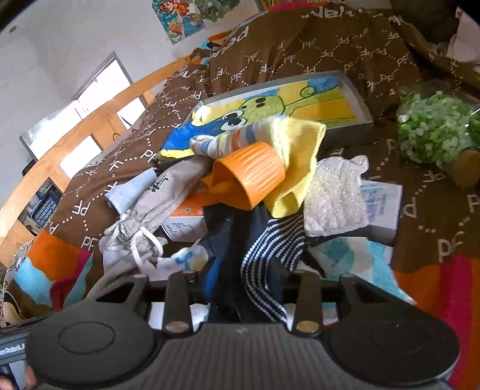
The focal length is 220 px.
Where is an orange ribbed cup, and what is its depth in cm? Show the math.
Position in the image: (252, 177)
Edge pixels: (227, 155), (265, 196)
Apparent size = sqrt((265 - 227)^2 + (196 - 155)^2) = 56 px
Actual size: about 4.3 cm
Depth = focal length * actual size / apparent size = 220 * 4.3 / 56 = 16.9 cm
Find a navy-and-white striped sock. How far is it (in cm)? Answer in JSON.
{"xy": [271, 249], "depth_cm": 16.1}
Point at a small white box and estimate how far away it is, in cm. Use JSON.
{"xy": [381, 206], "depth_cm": 16.7}
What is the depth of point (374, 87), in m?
0.308
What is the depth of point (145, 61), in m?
1.121
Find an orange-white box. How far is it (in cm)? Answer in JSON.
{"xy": [188, 222], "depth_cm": 22.8}
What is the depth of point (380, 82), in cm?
31.8
